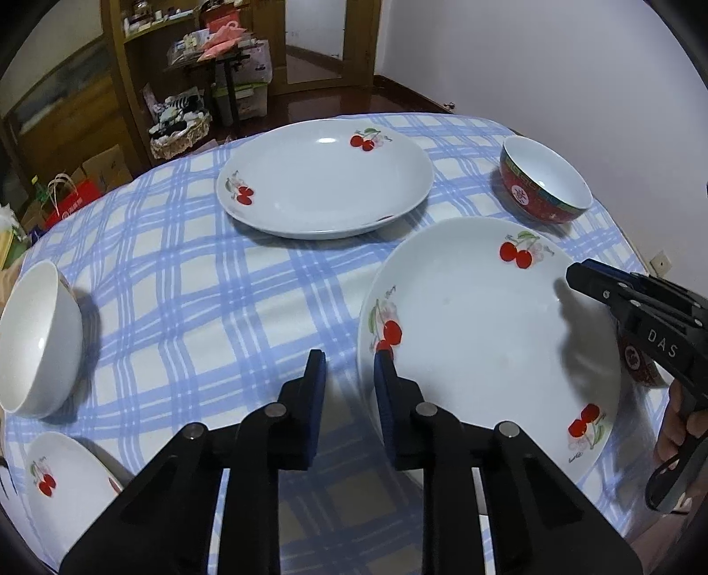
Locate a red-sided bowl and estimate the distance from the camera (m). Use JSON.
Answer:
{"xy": [546, 183], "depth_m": 0.231}

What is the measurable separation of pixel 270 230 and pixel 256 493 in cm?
15.3

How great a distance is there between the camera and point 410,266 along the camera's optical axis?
0.162m

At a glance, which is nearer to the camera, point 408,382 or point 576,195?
point 408,382

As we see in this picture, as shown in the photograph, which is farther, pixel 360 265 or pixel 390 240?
pixel 390 240

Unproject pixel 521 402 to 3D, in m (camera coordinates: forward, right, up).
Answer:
(0.133, 0.105, -0.070)

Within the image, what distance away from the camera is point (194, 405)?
12.6 centimetres

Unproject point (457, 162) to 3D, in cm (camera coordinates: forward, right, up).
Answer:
(26.1, 11.8, 13.8)

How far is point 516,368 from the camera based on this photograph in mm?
145

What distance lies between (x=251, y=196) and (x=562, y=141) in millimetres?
1210

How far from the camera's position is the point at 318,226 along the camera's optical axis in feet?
0.676

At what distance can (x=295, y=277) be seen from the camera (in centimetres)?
16.5

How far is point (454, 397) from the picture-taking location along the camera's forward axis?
13.6cm

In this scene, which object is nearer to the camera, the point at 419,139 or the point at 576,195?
the point at 576,195

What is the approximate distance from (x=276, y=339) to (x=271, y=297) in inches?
1.00

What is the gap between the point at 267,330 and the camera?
0.487ft

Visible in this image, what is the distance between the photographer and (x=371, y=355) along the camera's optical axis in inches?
5.04

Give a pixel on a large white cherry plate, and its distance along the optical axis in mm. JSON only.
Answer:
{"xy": [478, 318], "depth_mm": 163}

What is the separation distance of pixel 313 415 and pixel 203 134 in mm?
1211

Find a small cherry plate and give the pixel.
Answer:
(67, 477)

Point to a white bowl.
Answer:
(36, 336)
